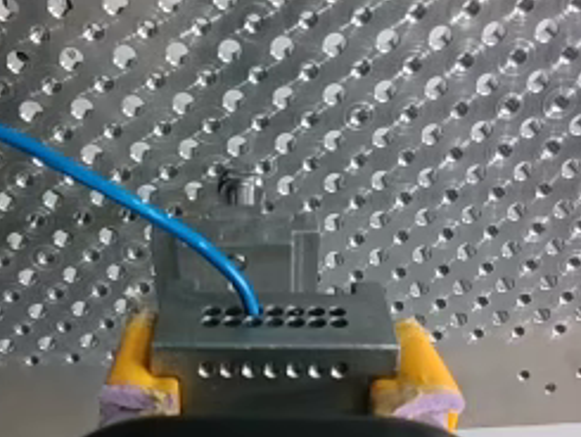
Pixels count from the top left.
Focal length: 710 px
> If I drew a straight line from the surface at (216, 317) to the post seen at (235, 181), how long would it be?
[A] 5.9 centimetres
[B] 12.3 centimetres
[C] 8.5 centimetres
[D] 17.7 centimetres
[D]
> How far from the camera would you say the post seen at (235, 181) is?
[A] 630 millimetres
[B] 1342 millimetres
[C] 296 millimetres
[C]
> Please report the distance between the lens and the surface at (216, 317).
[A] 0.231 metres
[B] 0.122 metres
[B]
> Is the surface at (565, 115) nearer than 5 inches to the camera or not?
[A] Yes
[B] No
[B]
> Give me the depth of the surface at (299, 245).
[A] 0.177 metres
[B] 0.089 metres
[A]
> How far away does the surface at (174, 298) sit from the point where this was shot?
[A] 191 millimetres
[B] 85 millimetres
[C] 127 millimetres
[C]
